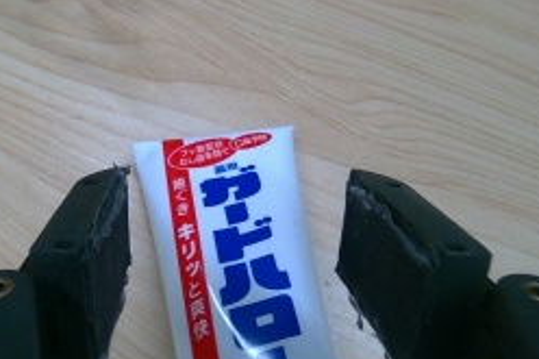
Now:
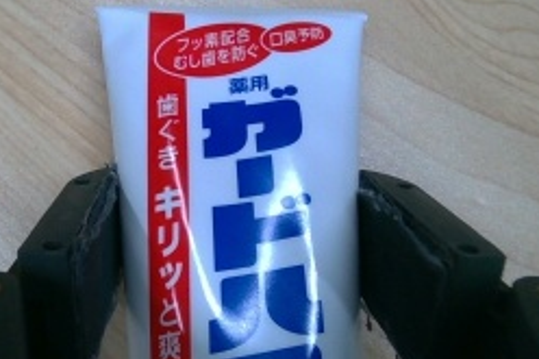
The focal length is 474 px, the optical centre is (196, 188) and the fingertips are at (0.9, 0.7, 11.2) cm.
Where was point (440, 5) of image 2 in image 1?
[342, 119]
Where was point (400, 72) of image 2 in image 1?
[327, 159]
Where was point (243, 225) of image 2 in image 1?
[233, 239]
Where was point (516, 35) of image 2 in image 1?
[395, 129]
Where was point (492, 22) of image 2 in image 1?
[378, 124]
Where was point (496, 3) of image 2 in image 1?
[377, 113]
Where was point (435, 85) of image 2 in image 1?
[350, 164]
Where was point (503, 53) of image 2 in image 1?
[390, 140]
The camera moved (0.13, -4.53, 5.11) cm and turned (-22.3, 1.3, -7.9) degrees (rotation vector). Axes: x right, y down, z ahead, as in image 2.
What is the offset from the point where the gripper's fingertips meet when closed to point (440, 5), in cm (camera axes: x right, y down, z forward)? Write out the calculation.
In image 1: (342, 119)
Lens distortion: small
With the camera's turn undone = (342, 119) rotated by (22.3, -1.3, 7.9) degrees = (372, -65)
Parallax in y = -65 - 5 = -70 px
Pixels from centre = -65 - 188 = -253 px
Depth = (focal length * move down - pixels from centre * move ahead) / parallax = (474 * (-4.53) - (-253) * 5.11) / (-70) = (-2147.22 - (-1292.83)) / (-70) = -854.39 / (-70) = 12.2 cm
Right of the camera = (x - centre x) * depth / focal length = (440 - 196) * 12.2 / 474 = 6.3 cm
Down from the camera = (y - centre y) * depth / focal length = (5 - 188) * 12.2 / 474 = -4.7 cm
From the fingertips = (right, down, depth) - fingertips = (6.3, -4.7, 12.2) - (0.9, 0.7, 11.2) = (5.4, -5.4, 1.0) cm
Between the fingers? no
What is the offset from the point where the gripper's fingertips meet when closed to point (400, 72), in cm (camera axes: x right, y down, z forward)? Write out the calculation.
In image 1: (327, 159)
Lens distortion: small
With the camera's turn undone = (327, 159) rotated by (22.3, -1.3, 7.9) degrees = (344, -19)
Parallax in y = -19 - 72 = -91 px
Pixels from centre = -19 - 188 = -207 px
Depth = (focal length * move down - pixels from centre * move ahead) / parallax = (474 * (-4.53) - (-207) * 5.11) / (-91) = (-2147.22 - (-1057.77)) / (-91) = -1089.45 / (-91) = 12.0 cm
Right of the camera = (x - centre x) * depth / focal length = (400 - 196) * 12.0 / 474 = 5.2 cm
Down from the camera = (y - centre y) * depth / focal length = (72 - 188) * 12.0 / 474 = -2.9 cm
From the fingertips = (right, down, depth) - fingertips = (5.2, -2.9, 12.0) - (0.9, 0.7, 11.2) = (4.3, -3.6, 0.8) cm
Between the fingers? no
